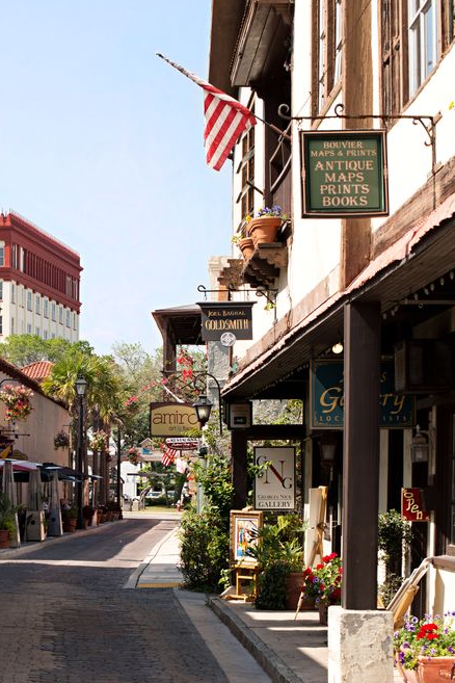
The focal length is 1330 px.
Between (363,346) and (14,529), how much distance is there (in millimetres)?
31171

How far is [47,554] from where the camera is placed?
37921 millimetres

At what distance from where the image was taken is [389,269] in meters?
8.72

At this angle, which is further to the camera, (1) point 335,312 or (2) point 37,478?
(2) point 37,478

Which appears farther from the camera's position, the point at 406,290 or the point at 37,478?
the point at 37,478

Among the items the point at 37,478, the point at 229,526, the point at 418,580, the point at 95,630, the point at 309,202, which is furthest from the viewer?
the point at 37,478

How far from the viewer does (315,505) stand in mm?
17248

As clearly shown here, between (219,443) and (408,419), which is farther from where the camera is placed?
(219,443)

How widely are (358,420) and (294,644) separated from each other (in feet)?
16.1

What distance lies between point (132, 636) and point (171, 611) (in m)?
3.41

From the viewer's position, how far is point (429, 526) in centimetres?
1303

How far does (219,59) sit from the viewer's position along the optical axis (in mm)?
25705

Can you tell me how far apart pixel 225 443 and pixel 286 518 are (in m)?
4.17

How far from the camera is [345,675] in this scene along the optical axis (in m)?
9.99

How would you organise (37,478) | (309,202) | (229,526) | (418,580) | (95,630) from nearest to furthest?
(309,202)
(418,580)
(95,630)
(229,526)
(37,478)

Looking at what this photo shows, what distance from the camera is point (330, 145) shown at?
30.7 feet

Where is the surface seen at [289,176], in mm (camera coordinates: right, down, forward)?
(825, -2204, 17791)

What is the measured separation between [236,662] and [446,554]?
291cm

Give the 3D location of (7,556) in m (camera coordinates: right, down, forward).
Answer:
(-5.87, 5.75, 35.77)

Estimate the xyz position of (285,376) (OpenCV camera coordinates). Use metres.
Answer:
(0.74, 0.45, 17.05)

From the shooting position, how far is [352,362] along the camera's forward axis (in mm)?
10185

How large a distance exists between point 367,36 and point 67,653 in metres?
7.12

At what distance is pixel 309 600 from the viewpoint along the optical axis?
56.4 feet
